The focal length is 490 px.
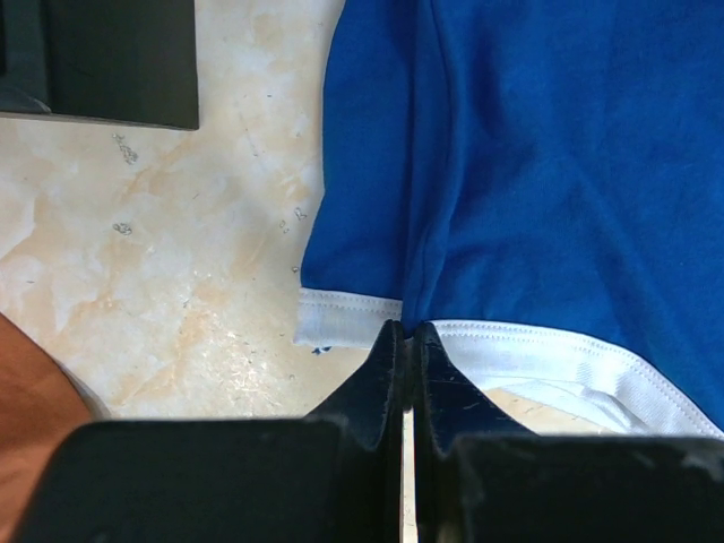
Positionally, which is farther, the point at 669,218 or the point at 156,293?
the point at 156,293

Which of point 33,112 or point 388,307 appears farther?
point 388,307

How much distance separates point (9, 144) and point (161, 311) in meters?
0.07

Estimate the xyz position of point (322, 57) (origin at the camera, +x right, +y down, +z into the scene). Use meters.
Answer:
(-0.012, -0.067, 0.154)

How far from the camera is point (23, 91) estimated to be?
0.283ft

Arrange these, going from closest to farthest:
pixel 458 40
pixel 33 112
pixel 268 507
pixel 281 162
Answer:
pixel 268 507 → pixel 33 112 → pixel 458 40 → pixel 281 162

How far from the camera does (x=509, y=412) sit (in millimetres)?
184

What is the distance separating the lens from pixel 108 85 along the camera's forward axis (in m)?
0.10

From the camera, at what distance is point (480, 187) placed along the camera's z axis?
0.484ft

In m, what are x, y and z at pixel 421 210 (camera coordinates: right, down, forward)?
(0.019, -0.019, 0.154)

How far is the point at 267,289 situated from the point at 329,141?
5.5cm

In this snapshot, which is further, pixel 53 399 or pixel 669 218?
pixel 53 399

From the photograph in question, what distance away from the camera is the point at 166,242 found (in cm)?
17.0

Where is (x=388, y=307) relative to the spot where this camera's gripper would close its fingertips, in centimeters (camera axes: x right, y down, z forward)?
(-0.6, -0.8, 1.4)

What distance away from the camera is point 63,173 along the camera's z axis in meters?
0.17

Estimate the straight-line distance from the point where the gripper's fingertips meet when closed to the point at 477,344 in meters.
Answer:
0.03

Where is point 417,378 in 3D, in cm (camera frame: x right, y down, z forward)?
(1.1, 2.1, 9.8)

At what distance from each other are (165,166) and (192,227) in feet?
0.07

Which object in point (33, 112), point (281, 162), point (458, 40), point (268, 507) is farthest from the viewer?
point (281, 162)

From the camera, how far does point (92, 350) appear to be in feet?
0.59

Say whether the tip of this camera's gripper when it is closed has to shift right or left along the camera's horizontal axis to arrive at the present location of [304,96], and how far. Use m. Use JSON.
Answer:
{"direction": "left", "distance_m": 0.033}

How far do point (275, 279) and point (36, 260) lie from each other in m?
0.08

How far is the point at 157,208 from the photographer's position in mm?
167

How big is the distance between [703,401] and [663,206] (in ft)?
0.22

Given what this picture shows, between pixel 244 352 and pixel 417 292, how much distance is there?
68 mm

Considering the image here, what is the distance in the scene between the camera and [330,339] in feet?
0.55

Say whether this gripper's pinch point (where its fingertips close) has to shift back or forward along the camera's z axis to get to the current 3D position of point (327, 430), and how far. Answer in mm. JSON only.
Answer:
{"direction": "back", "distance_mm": 114}
